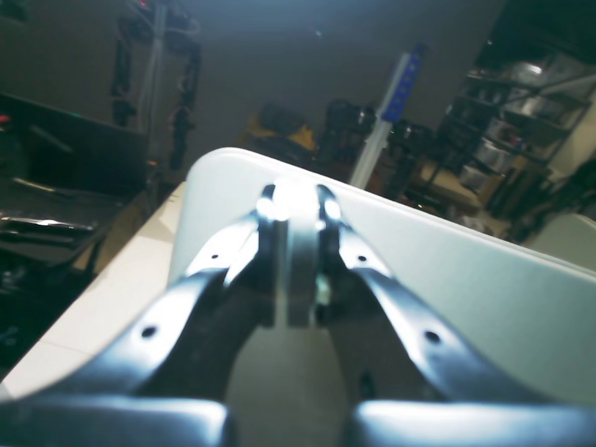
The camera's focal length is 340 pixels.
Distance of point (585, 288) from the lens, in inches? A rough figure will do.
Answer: 19 in
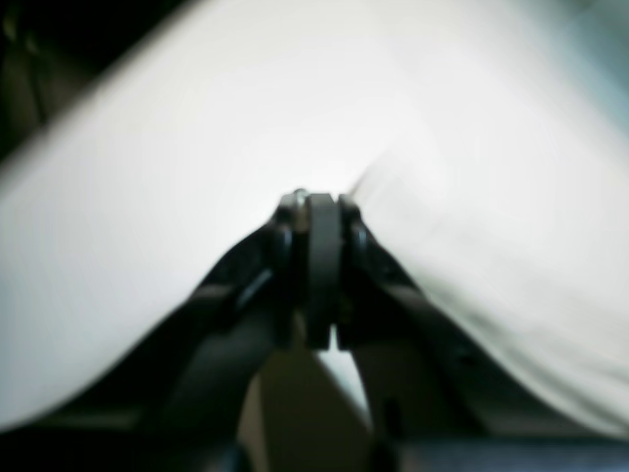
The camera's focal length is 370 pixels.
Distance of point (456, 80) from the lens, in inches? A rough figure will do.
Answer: 15 in
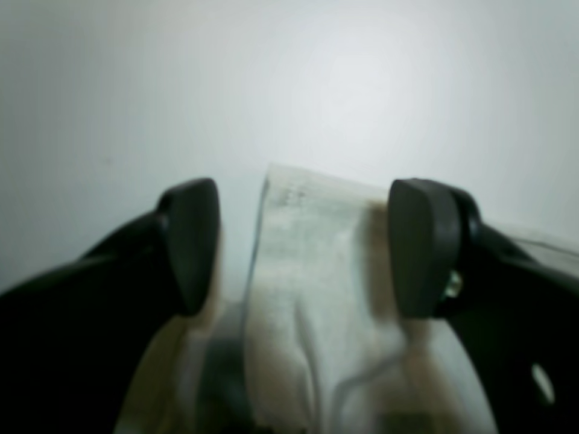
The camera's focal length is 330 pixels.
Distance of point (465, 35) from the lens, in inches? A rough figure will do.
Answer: 5 in
